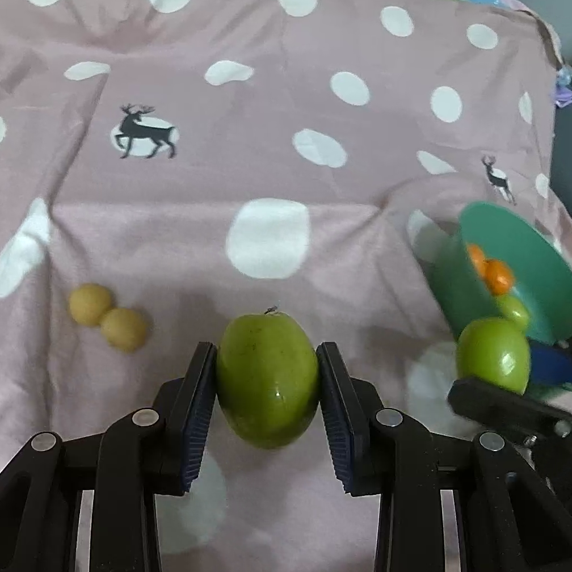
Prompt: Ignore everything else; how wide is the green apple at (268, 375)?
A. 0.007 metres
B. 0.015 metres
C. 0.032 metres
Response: C. 0.032 metres

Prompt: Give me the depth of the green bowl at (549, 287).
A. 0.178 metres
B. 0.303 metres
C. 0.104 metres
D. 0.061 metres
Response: B. 0.303 metres

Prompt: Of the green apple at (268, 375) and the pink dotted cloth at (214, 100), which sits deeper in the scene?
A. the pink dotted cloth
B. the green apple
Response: A. the pink dotted cloth

